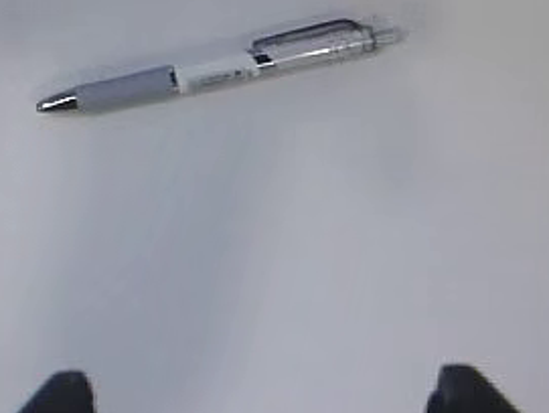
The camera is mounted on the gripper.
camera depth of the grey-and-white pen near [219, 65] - 39.4 cm
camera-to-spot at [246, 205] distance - 39.9 cm
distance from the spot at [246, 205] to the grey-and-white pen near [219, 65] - 5.7 cm
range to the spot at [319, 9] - 41.0 cm
